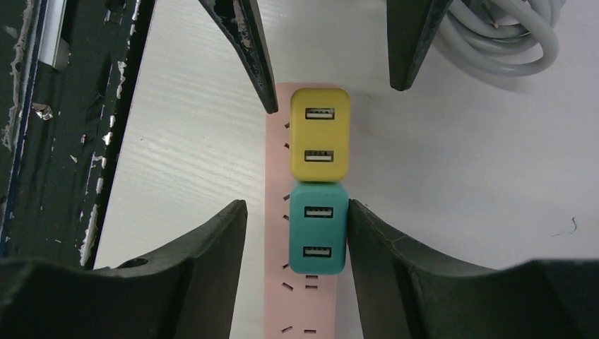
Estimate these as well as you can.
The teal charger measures 2.4 cm across.
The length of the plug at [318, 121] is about 3.9 cm.
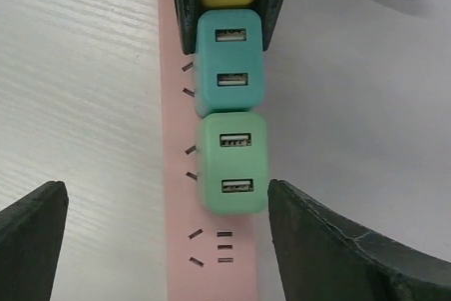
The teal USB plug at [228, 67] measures 2.7 cm across.
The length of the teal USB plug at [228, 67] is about 4.0 cm.
